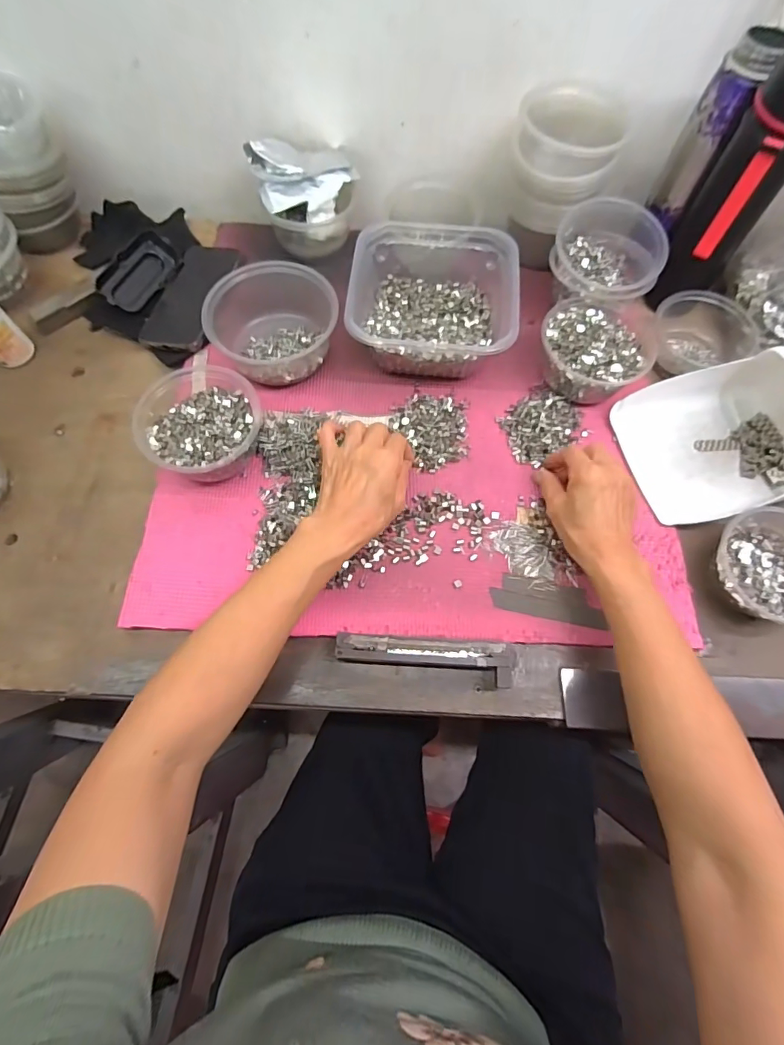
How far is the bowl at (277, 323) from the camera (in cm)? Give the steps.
Edge pixels: (201, 320), (338, 320)
Actual size ≈ 14.7 cm
Apparent size = 338 - 201 = 137 px
Focal length ≈ 480 px
Distance from the camera = focal length × actual size / apparent size = 480 × 14.7 / 137 = 51.5 cm
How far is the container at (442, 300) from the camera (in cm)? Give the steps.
Edge pixels: (345, 299), (519, 299)
Actual size ≈ 19.4 cm
Apparent size = 519 - 345 = 174 px
Distance from the camera = focal length × actual size / apparent size = 480 × 19.4 / 174 = 53.5 cm
